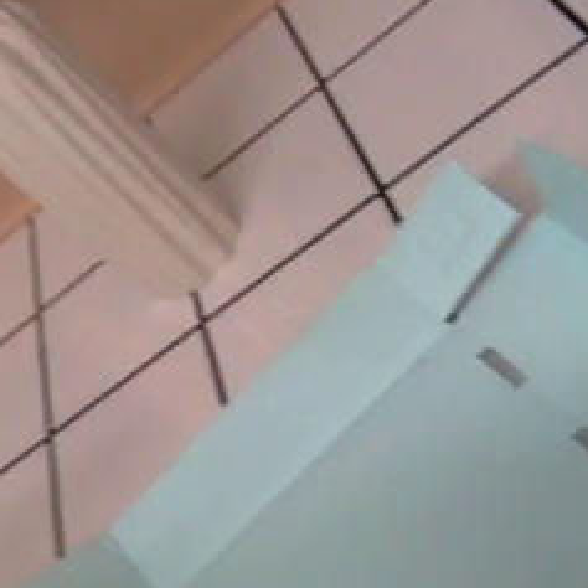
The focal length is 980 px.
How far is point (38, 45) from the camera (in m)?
0.39
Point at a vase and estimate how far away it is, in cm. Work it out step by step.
Location: (6, 83)
Edges: (10, 177), (101, 82)
Span in the image = sqrt((101 - 10)^2 + (177 - 82)^2) = 132 px
Actual span: about 5.5 cm
Depth = focal length * actual span / span in the image = 980 * 5.5 / 132 = 40.8 cm
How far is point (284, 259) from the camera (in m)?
0.44
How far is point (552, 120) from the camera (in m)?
0.38
